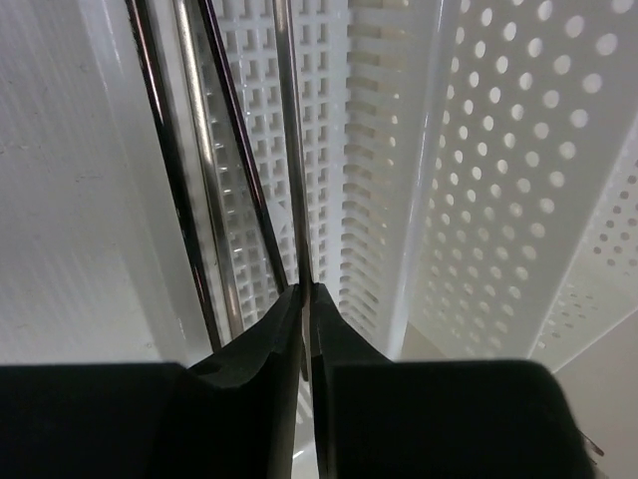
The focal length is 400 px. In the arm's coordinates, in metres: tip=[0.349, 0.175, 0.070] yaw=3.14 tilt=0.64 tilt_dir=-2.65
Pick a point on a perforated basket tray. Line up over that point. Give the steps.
Perforated basket tray: pixel (498, 150)
Spot straight below the gripper: (267, 252)
Error right in the picture ≈ 0.061 m
Error up in the picture ≈ 0.051 m
Picture right, in the arm's axes = (cos(yaw), sin(yaw)) = (cos(3.14), sin(3.14)) = (-1.000, 0.002)
Picture up, in the arm's axes = (-sin(yaw), cos(yaw)) = (-0.002, -1.000)
Move = error right × picture right + error up × picture up = 0.061 × (-1.000, 0.002) + 0.051 × (-0.002, -1.000) = (-0.061, -0.051) m
Goal = tip + move = (0.349, 0.175) + (-0.061, -0.051) = (0.288, 0.124) m
Length of the move = √((-0.061)² + (-0.051)²) = 0.080 m
Lined up already (within 0.02 m)? 0.080 ≥ 0.02, so no
